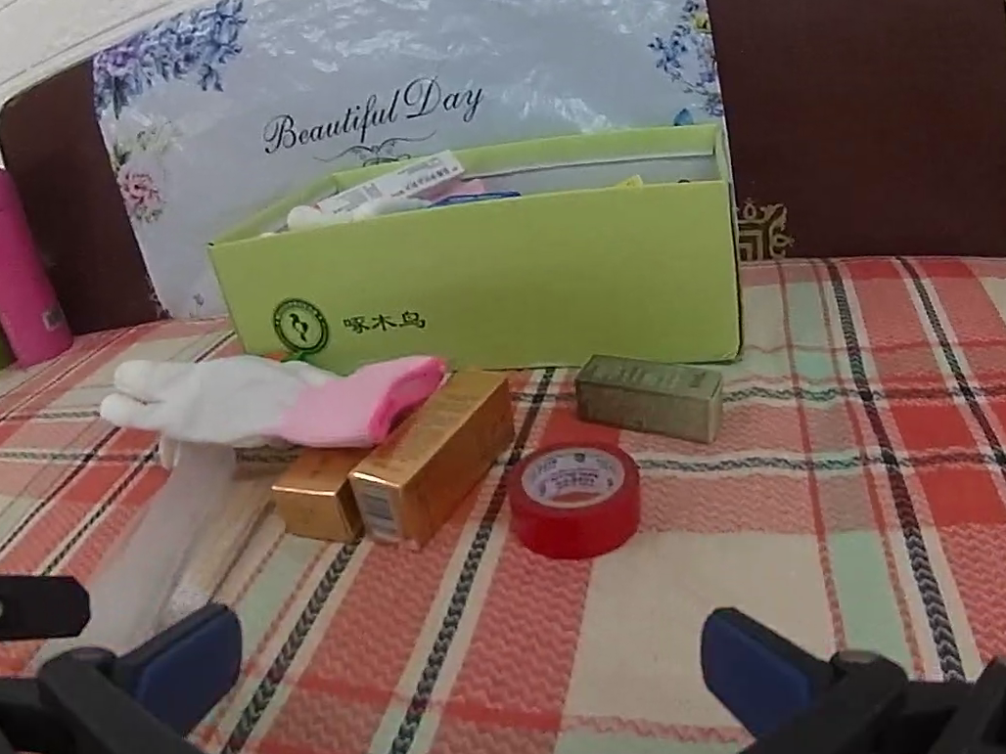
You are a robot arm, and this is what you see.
the small olive box at (649, 395)_width (centimetres) ... 3.0
